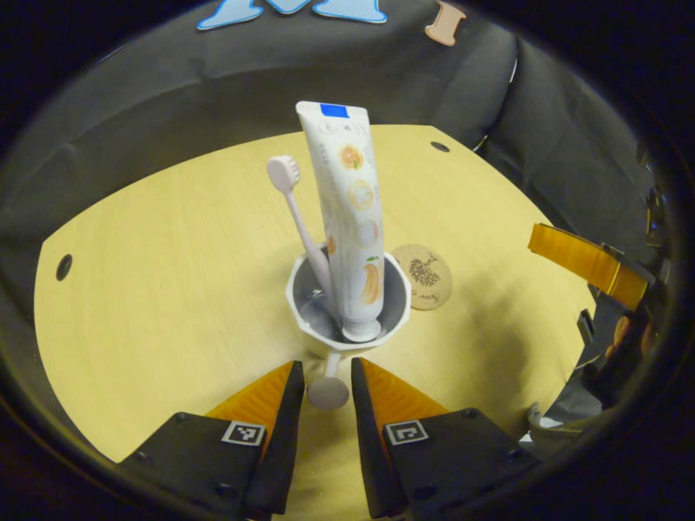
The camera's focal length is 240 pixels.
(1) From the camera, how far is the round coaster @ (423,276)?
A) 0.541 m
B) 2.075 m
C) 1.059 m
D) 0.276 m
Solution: D)
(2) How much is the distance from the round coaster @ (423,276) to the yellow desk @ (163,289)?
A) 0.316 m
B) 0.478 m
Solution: A)
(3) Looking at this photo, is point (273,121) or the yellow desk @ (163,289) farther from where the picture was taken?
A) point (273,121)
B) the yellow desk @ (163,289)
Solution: A)
